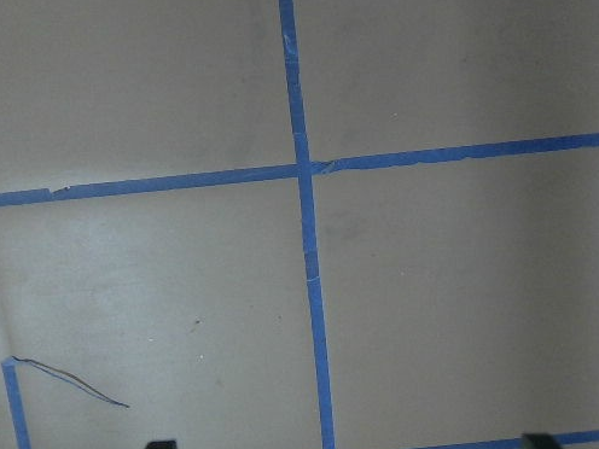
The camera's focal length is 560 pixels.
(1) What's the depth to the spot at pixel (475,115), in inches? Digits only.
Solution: 16.5
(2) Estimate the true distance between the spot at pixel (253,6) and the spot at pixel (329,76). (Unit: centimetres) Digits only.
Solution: 7.3
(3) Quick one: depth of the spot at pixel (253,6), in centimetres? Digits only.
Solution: 40.8
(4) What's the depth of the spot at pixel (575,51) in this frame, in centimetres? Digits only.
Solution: 41.4
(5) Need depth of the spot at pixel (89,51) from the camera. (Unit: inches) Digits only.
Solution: 16.2
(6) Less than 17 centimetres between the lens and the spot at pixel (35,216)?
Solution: No
